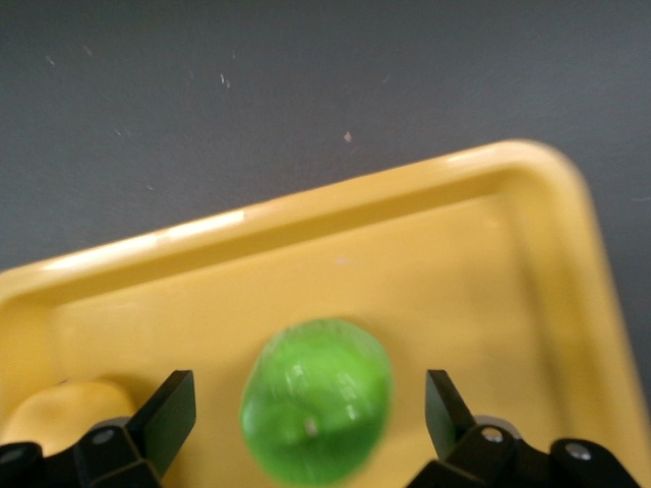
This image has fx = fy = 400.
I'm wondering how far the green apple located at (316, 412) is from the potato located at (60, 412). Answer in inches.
It comes to 5.0 in.
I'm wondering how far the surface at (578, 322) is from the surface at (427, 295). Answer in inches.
It comes to 3.2 in.
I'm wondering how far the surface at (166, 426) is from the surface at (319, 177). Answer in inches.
It comes to 6.2 in.
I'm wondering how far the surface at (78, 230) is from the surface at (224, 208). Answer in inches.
It comes to 3.6 in.
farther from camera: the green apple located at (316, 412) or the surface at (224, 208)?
The surface at (224, 208) sits farther back.
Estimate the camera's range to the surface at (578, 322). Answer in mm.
The camera is 211 mm from the surface at (578, 322).
